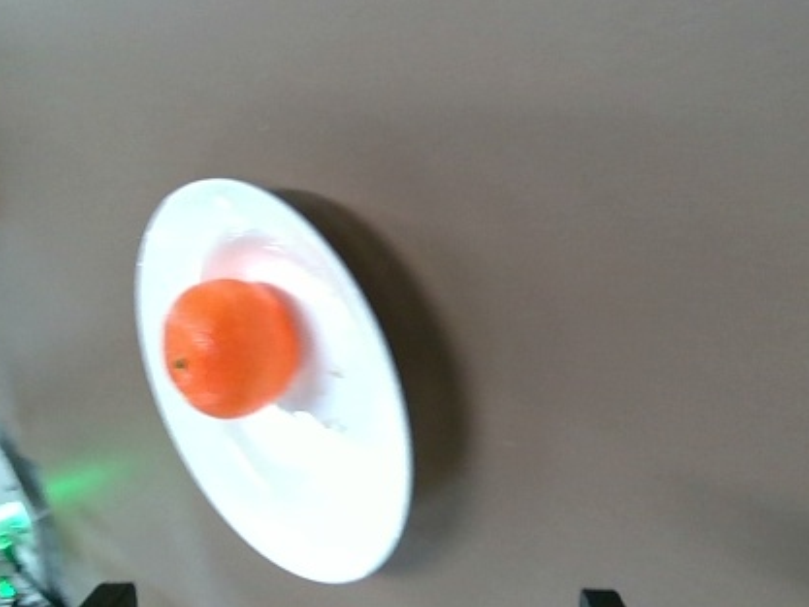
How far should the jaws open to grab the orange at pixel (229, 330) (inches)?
Approx. 3 in

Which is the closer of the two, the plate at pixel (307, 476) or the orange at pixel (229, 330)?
The orange

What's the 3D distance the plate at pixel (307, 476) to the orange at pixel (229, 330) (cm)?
Approx. 11 cm

